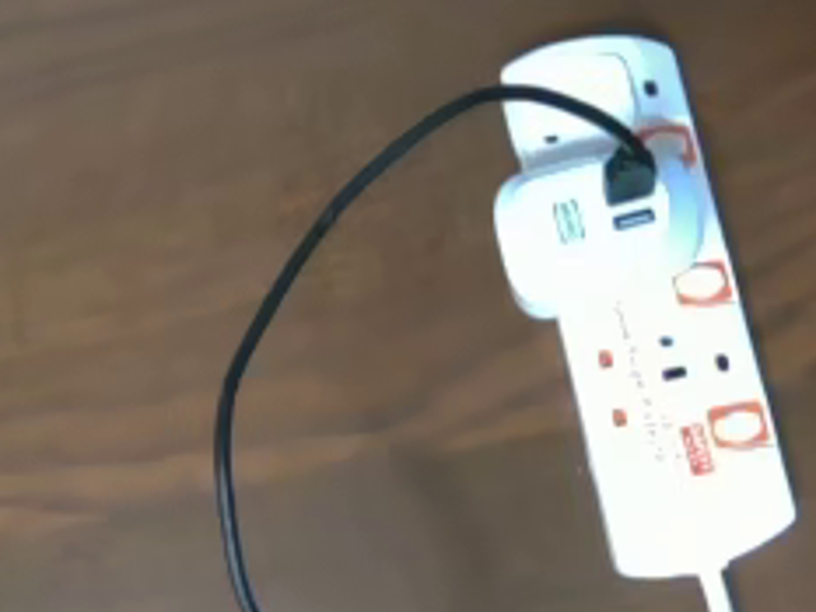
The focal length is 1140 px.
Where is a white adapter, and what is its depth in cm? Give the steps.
Position in the image: (614, 246)
Endpoints: (557, 43), (707, 571)
Size in pixels = sqrt((707 - 557)**2 + (571 - 43)**2) = 549 px
Real size ~ 20.7 cm
Depth = focal length * real size / size in pixels = 1140 * 20.7 / 549 = 43.0 cm
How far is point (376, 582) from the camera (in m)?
0.456
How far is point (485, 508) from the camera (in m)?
0.449
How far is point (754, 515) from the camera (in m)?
0.403
